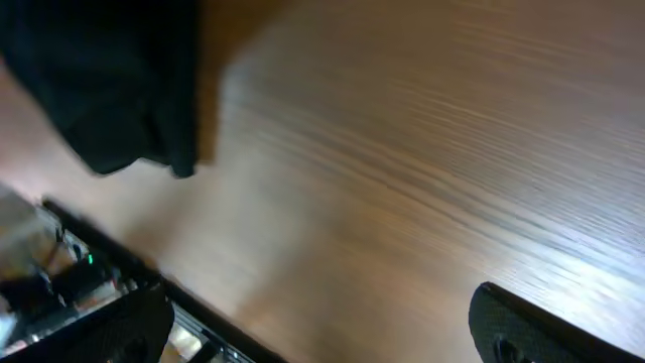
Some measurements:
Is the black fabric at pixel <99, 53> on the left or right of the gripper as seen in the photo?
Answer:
Left
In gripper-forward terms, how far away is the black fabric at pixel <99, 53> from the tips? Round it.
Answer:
About 15 cm
